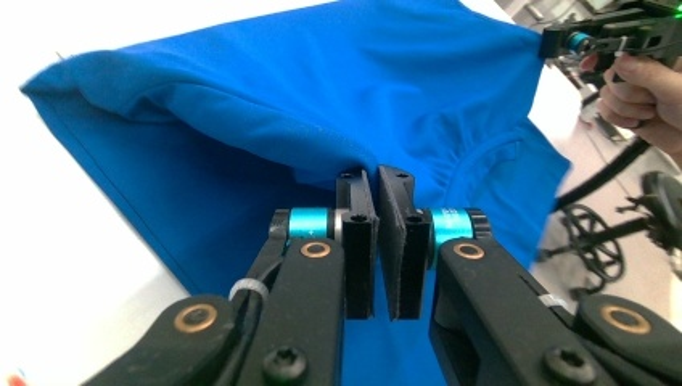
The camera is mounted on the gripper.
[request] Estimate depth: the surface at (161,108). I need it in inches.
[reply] 6.3 in.
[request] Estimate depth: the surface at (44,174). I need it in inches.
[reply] 5.2 in.
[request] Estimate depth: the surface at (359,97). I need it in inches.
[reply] 9.3 in.
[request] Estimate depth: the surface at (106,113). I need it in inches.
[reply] 6.0 in.
